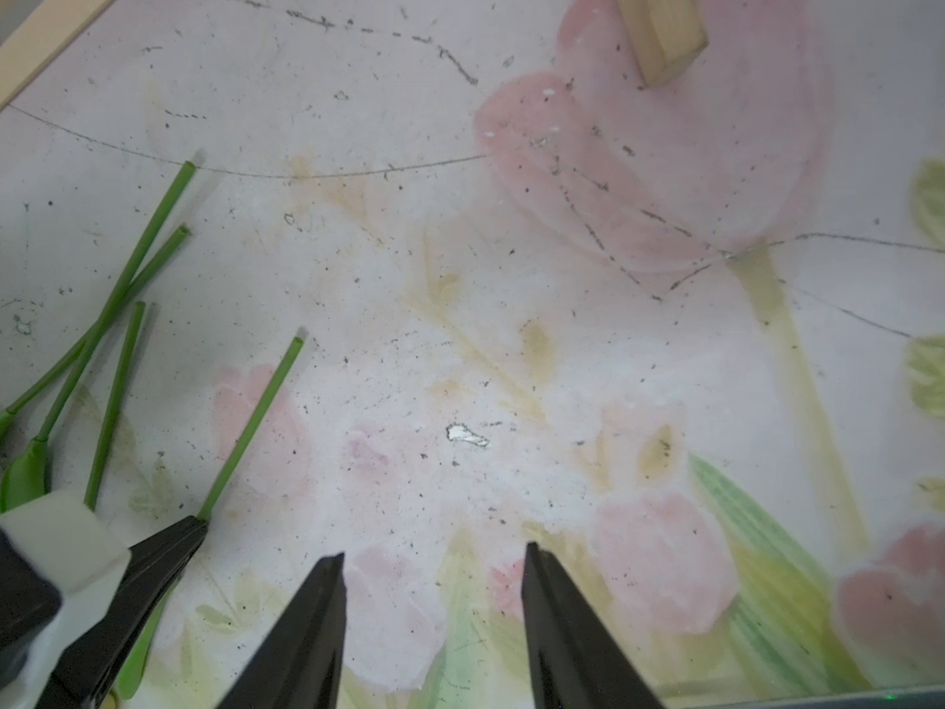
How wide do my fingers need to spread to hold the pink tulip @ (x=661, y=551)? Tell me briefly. Somewhere near 1.9 inches.
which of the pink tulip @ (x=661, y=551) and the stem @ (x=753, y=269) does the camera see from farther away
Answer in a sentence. I'd go with the pink tulip.
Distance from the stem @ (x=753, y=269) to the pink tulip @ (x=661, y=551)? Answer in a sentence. My estimate is 4.2 inches.
